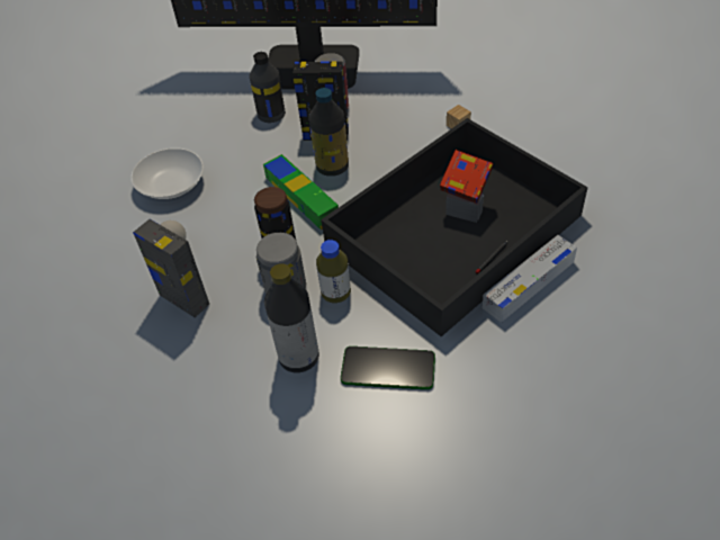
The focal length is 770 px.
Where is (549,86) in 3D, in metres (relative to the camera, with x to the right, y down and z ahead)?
(0.434, -0.421, 1.736)

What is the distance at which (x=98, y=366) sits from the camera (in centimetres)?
131.4

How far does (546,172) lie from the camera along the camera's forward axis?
4.802 feet

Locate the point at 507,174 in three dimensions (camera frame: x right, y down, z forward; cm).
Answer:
(30.2, -19.4, 155.0)

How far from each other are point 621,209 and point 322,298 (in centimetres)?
60.8

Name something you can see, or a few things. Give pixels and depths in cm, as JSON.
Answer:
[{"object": "bottle", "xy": [267, 89], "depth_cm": 164.1}, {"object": "jar", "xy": [273, 212], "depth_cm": 133.7}, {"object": "block", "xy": [457, 116], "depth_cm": 162.6}]

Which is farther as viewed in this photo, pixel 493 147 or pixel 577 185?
pixel 493 147

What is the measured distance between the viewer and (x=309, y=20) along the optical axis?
1.73m

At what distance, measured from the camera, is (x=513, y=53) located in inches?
71.89

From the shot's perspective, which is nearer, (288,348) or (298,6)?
(288,348)

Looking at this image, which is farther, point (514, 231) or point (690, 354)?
point (514, 231)

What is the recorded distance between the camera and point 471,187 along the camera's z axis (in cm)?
141.6

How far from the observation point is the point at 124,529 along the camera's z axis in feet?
3.69

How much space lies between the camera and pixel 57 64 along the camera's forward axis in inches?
74.97

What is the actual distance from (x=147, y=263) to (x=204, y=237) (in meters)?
0.18

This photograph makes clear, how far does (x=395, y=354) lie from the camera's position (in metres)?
1.28

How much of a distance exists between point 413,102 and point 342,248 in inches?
19.40

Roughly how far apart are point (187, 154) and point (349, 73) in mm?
440
